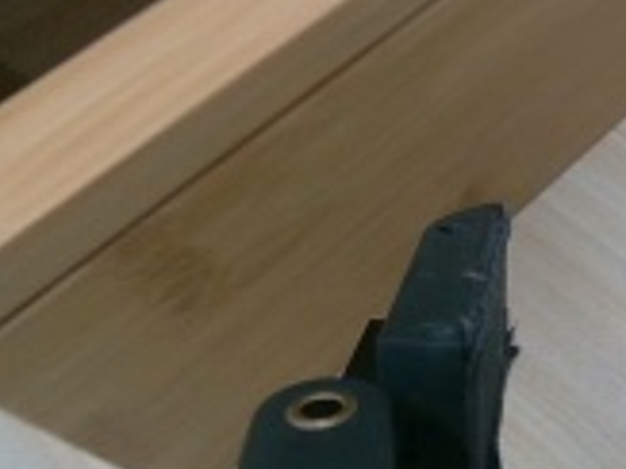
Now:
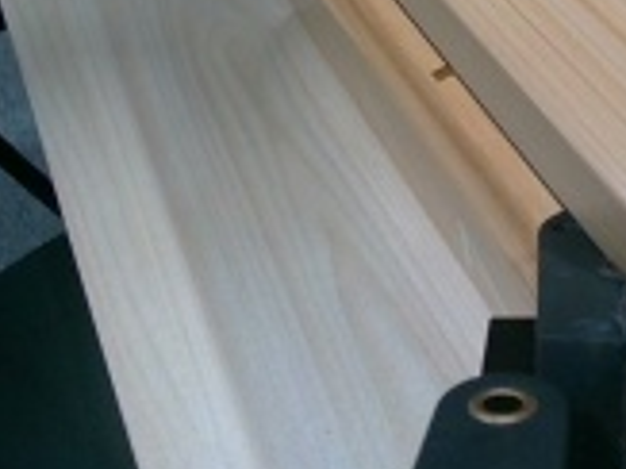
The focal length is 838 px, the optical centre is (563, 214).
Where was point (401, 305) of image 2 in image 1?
out of view
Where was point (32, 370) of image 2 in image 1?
out of view
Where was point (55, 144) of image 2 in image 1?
out of view
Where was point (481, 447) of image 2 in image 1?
on the gripper
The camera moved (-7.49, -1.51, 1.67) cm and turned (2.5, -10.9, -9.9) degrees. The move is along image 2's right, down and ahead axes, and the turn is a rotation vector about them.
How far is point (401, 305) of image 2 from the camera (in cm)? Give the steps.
In image 1: out of view, so can't triangulate
Depth ≈ 21.9 cm
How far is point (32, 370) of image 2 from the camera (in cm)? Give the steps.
In image 1: out of view, so can't triangulate
Depth ≈ 31.9 cm
